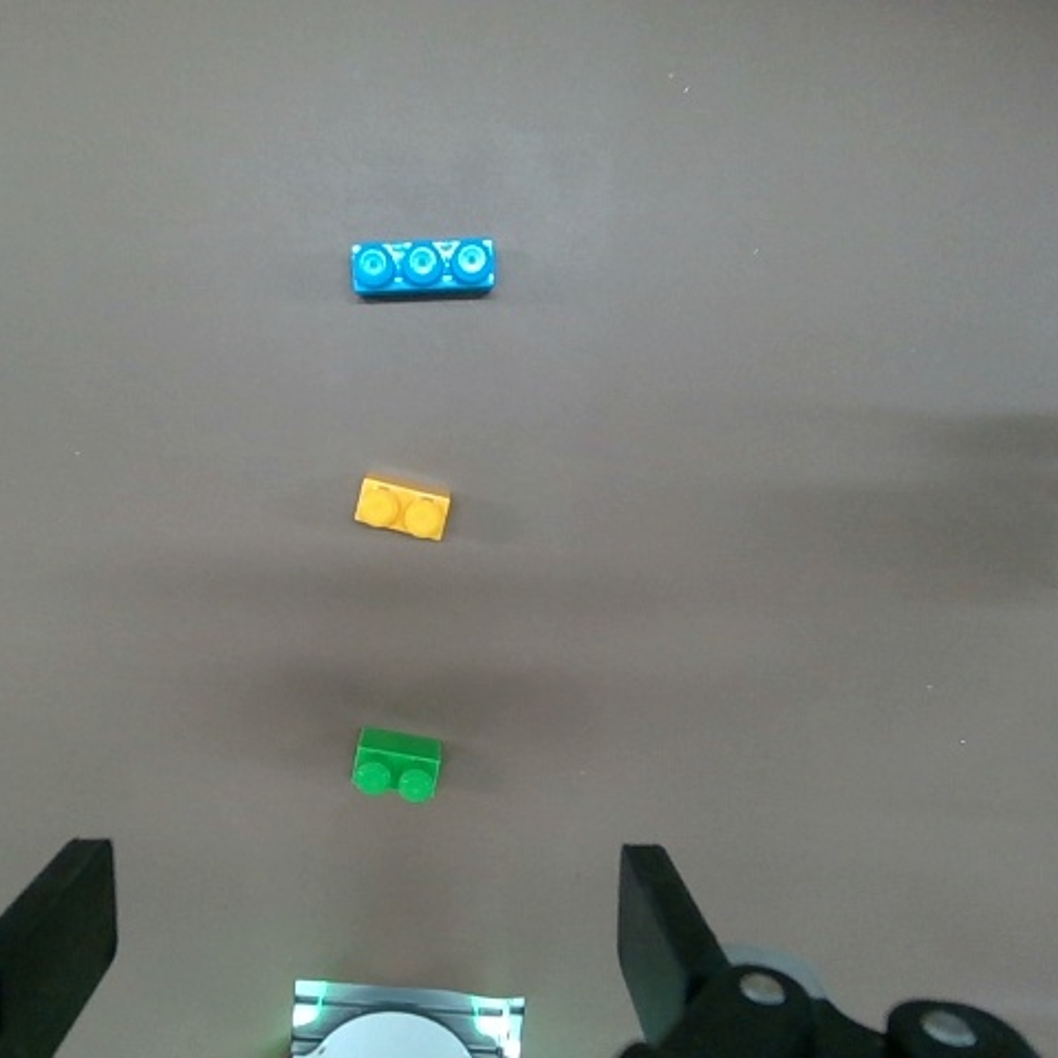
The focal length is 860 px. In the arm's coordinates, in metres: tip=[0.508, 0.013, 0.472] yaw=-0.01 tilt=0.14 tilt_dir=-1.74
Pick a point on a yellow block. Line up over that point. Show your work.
Yellow block: at (391, 505)
Going straight down, the gripper lands at: (425, 475)
Error right in the image ≈ -0.024 m
Error up in the image ≈ -0.015 m
Image right, in the arm's axes = (cos(yaw), sin(yaw)) = (cos(-0.01), sin(-0.01)) = (1.000, -0.010)
Image up, in the arm's axes = (-sin(yaw), cos(yaw)) = (0.010, 1.000)
Move = error right · image right + error up · image up = -0.024 · (1.000, -0.010) + (-0.015) · (0.010, 1.000) = (-0.024, -0.015) m
New position = tip + move = (0.508, 0.013) + (-0.024, -0.015) = (0.484, -0.002) m
Distance to move = √((-0.024)² + (-0.015)²) = 0.028 m
Lined up to begin with (within 0.02 m)? 0.028 ≥ 0.02, so no
